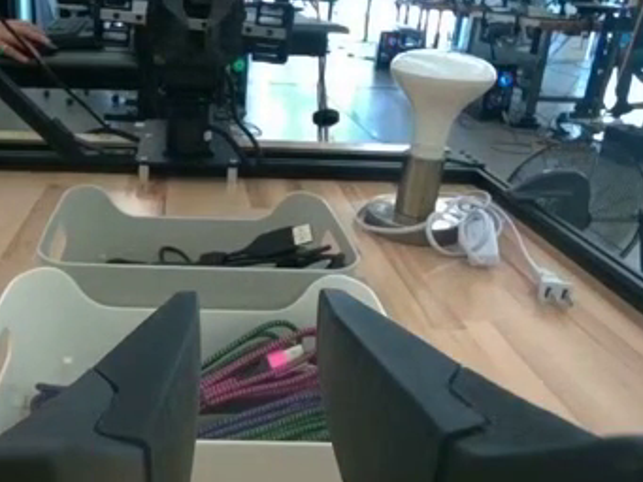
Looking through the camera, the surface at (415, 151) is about 24.4 in away.
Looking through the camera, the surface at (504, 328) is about 19.4 in away.
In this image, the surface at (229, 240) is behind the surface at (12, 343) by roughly 7.4 in.
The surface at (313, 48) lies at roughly 24.7 in from the camera.
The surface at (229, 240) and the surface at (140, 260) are 2.8 in apart.
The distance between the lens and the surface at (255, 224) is 18.9 in.
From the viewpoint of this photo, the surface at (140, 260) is 18.4 in away.
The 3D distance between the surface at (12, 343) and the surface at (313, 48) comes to 17.5 in.
